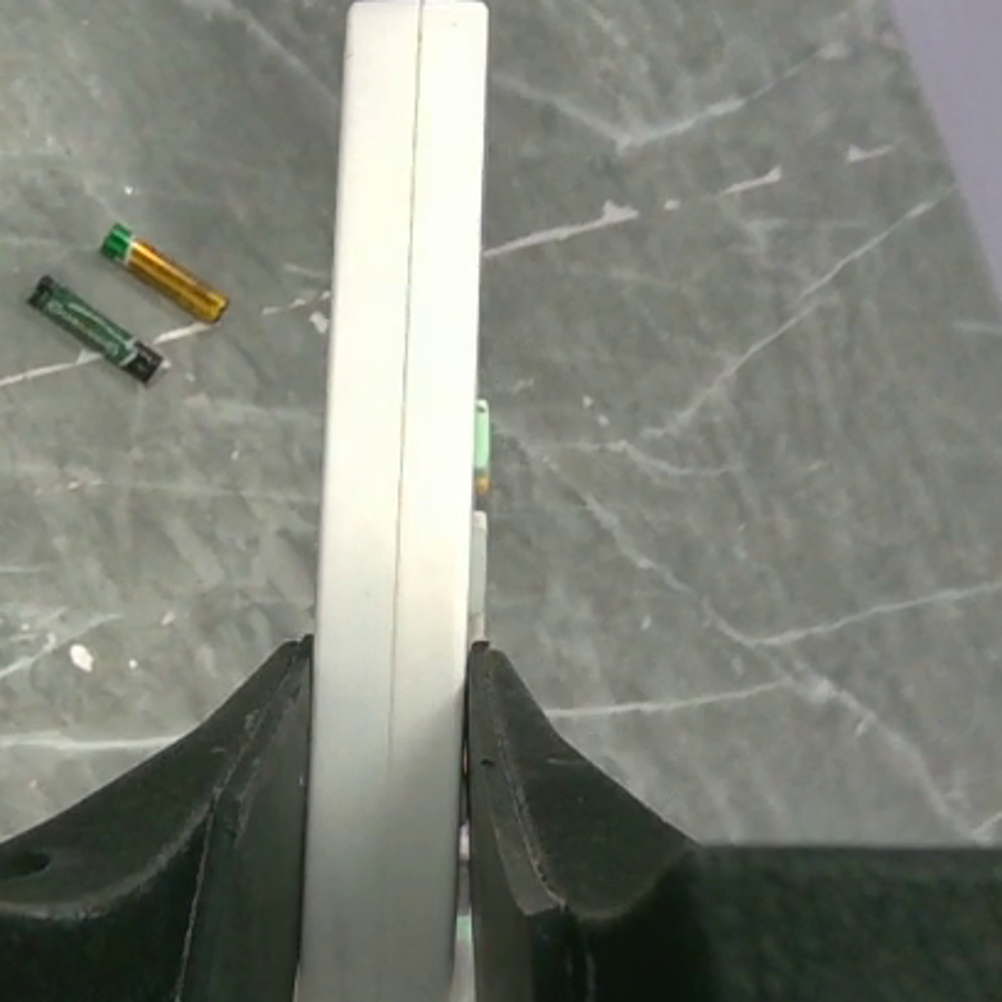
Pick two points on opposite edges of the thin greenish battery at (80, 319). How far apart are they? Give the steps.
Actual size ≈ 4.3 cm
Edges: (36, 288), (157, 373)
Size in the image = √((157 − 36)² + (373 − 288)²) = 148 px
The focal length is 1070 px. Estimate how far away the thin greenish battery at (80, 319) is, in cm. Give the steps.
Distance from the camera = focal length × actual size / size in the image = 1070 × 4.3 / 148 = 31.1 cm
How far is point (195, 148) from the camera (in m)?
0.361
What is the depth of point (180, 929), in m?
0.070
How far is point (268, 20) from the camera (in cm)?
38.6
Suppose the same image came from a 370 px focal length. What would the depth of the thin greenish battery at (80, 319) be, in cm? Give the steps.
Distance from the camera = focal length × actual size / size in the image = 370 × 4.3 / 148 = 10.8 cm
